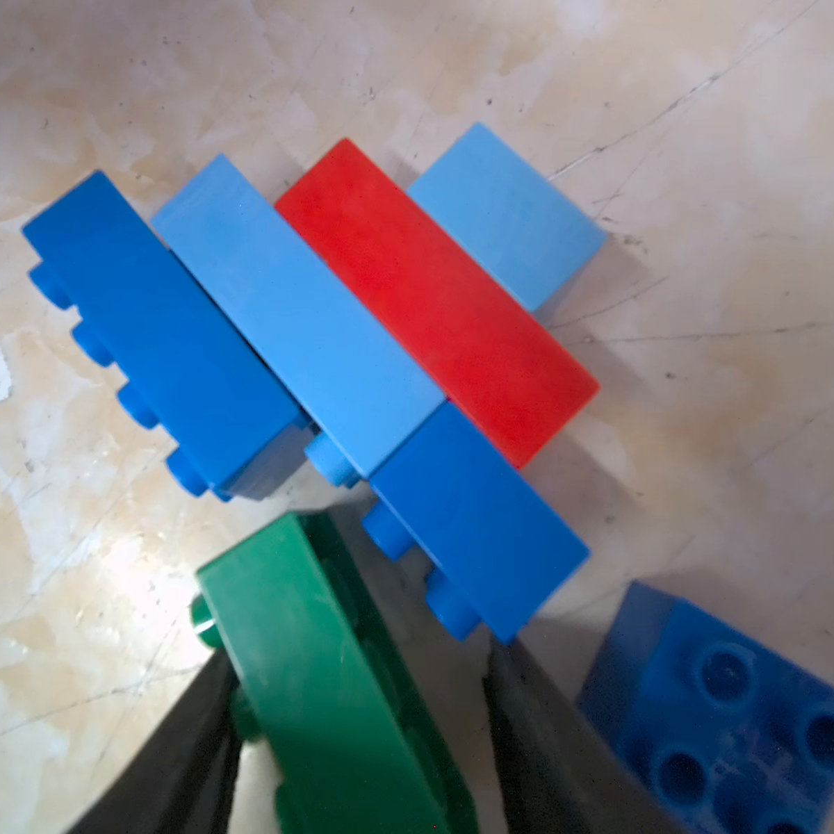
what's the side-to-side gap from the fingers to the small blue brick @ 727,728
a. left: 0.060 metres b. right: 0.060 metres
b
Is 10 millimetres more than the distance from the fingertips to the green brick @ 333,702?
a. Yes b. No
b
